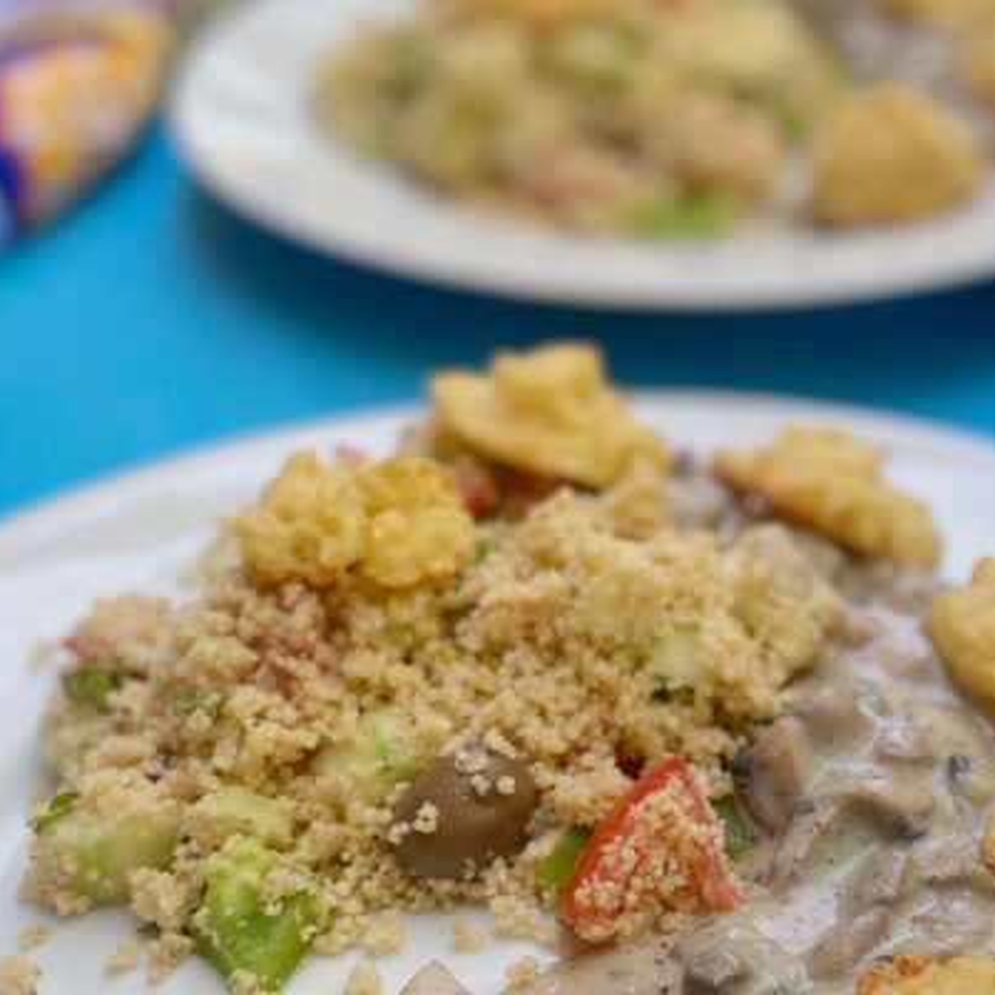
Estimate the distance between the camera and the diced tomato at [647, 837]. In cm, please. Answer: Approx. 41.8 centimeters
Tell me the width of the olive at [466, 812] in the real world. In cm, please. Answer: Approx. 1.7 centimeters
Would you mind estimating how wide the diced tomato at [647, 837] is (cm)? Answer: Approx. 2.1 centimeters
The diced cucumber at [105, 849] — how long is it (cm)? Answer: Approx. 2.1 centimeters
